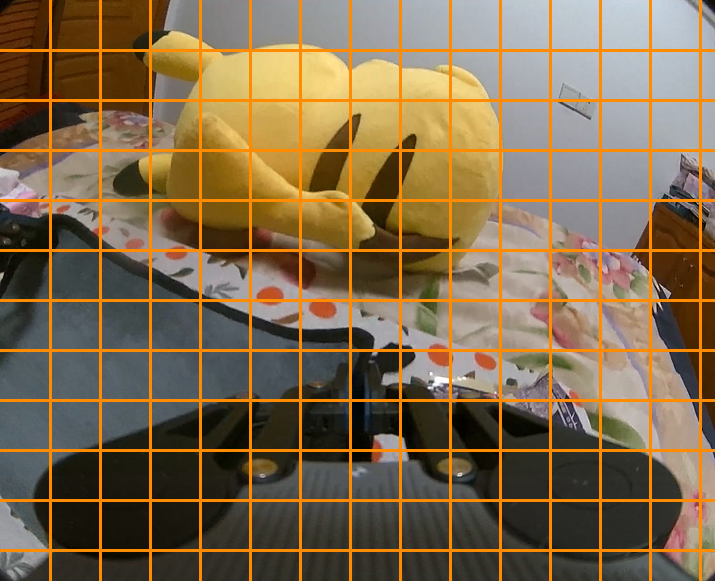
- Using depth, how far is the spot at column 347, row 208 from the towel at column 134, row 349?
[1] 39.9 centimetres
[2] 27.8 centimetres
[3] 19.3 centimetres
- [3] 19.3 centimetres
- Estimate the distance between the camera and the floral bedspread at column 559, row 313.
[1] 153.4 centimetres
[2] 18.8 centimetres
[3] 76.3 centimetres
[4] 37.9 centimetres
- [4] 37.9 centimetres
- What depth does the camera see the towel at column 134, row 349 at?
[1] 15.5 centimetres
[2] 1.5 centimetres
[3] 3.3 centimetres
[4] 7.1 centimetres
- [1] 15.5 centimetres
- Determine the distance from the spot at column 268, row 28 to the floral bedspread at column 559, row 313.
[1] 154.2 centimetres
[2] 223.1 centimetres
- [1] 154.2 centimetres
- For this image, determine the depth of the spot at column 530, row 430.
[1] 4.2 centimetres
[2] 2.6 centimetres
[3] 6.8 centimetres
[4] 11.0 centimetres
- [3] 6.8 centimetres
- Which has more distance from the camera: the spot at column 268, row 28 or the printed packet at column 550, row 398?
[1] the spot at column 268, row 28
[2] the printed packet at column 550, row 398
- [1] the spot at column 268, row 28
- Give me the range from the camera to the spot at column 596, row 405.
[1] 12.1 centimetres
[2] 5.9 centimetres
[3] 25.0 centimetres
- [3] 25.0 centimetres
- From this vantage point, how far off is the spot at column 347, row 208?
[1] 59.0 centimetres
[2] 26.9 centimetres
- [2] 26.9 centimetres
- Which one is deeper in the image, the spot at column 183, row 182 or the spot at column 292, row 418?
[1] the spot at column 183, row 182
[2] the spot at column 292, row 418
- [1] the spot at column 183, row 182
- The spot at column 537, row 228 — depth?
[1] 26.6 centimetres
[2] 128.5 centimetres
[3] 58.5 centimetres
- [3] 58.5 centimetres
